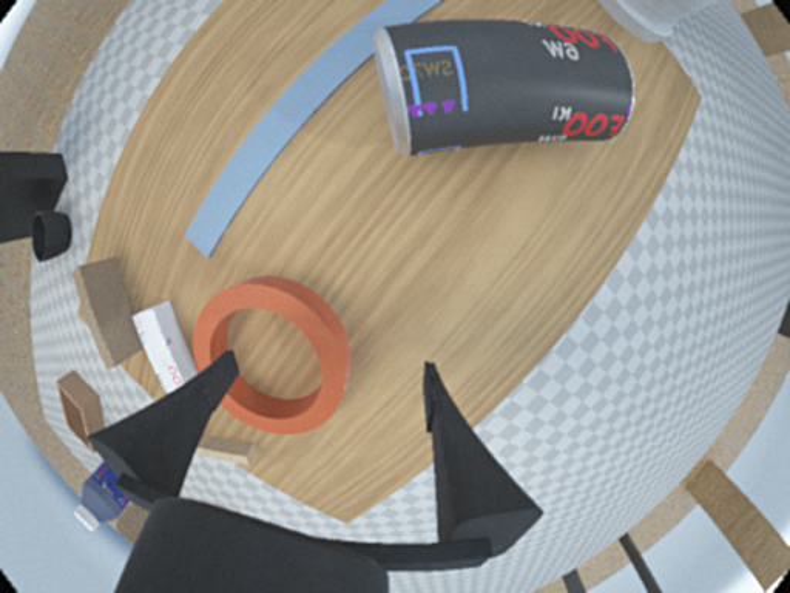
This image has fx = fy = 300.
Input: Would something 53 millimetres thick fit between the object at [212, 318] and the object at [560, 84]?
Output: Yes.
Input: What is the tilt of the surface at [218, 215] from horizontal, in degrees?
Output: 0°.
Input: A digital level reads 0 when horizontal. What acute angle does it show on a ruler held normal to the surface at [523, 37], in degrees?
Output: 75°.
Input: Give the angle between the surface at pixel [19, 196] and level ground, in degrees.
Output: 90°.
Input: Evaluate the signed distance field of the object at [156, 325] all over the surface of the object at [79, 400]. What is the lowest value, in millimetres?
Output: 164 millimetres.
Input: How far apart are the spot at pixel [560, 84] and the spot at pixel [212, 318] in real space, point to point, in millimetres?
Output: 214 millimetres.
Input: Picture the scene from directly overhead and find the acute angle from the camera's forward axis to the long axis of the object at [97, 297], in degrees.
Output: 16°.
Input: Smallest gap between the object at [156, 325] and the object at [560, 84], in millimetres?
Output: 186 millimetres.
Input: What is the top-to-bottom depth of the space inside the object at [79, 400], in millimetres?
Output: 29 millimetres.
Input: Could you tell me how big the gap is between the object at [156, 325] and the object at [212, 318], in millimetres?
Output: 24 millimetres.
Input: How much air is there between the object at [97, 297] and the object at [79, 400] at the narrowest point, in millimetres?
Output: 134 millimetres.
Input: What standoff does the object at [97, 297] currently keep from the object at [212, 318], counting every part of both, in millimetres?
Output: 74 millimetres.
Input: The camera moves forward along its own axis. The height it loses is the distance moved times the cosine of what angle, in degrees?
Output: 15°.
